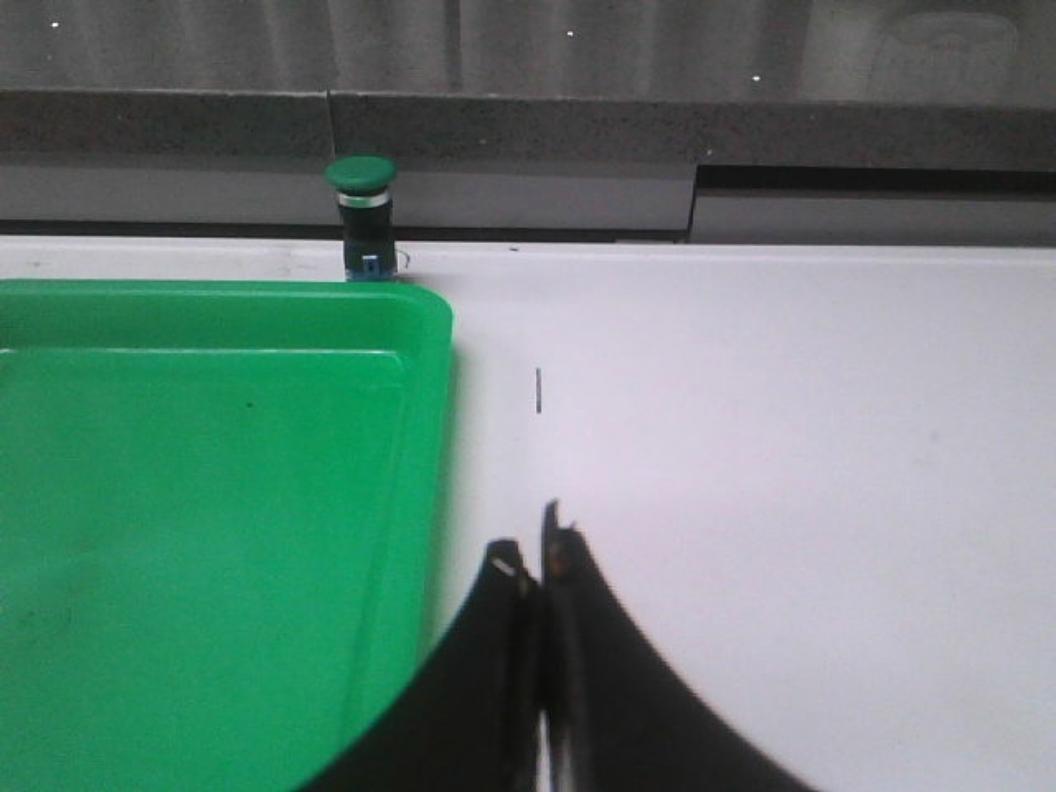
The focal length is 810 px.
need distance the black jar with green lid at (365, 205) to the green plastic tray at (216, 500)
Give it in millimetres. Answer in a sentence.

Measured in 3D, the distance from the black jar with green lid at (365, 205) to the green plastic tray at (216, 500) is 179 mm.

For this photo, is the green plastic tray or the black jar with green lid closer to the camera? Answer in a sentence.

The green plastic tray and the black jar with green lid differ in depth, and the closer of them is the green plastic tray.

